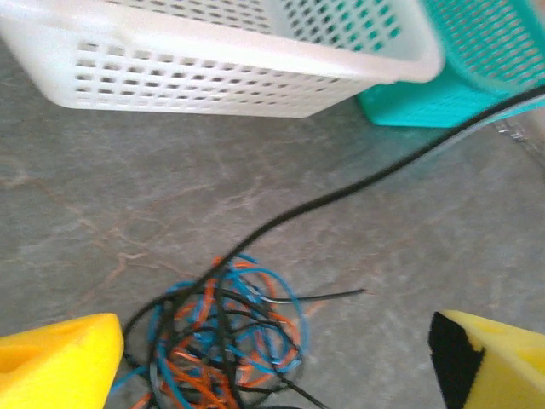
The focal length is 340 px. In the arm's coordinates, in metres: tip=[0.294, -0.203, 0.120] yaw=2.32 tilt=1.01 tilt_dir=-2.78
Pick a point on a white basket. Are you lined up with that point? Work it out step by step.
White basket: pixel (239, 57)
Where the gripper would land if it went straight down: (184, 346)
Gap right in the image ≈ -0.013 m, ignoring height (the point only appears right of the landing spot because of the viewpoint)
Gap up in the image ≈ 0.102 m
Image right, in the arm's axes = (cos(yaw), sin(yaw)) = (cos(2.32), sin(2.32)) = (-0.681, 0.732)
Image up, in the arm's axes = (-sin(yaw), cos(yaw)) = (-0.732, -0.681)
Move = gap right × image right + gap up × image up = -0.013 × (-0.681, 0.732) + 0.102 × (-0.732, -0.681) = (-0.066, -0.079) m
Target = tip + move = (0.294, -0.203) + (-0.066, -0.079) = (0.228, -0.282) m
Length of the move = √((-0.066)² + (-0.079)²) = 0.103 m
Lined up (within 0.02 m)? 0.103 ≥ 0.02, so no
